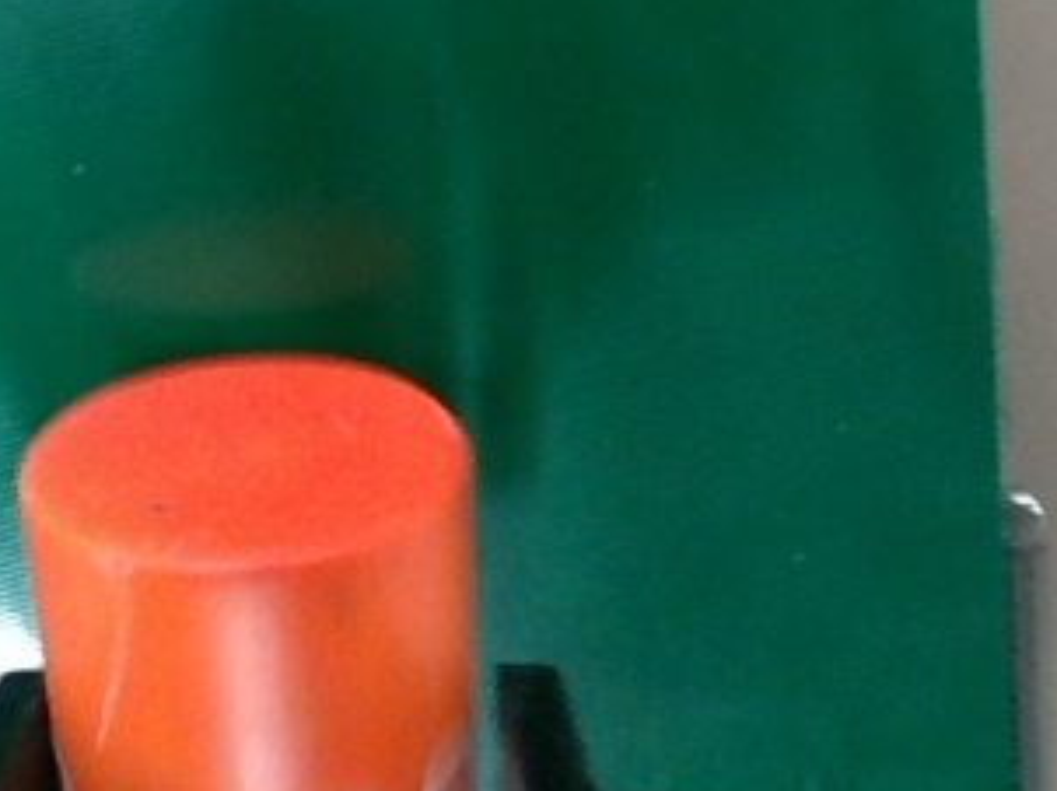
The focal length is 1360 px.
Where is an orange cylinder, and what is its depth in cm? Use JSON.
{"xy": [253, 561], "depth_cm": 12.1}
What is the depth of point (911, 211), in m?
0.165
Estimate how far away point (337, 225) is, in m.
0.162
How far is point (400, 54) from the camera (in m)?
0.156
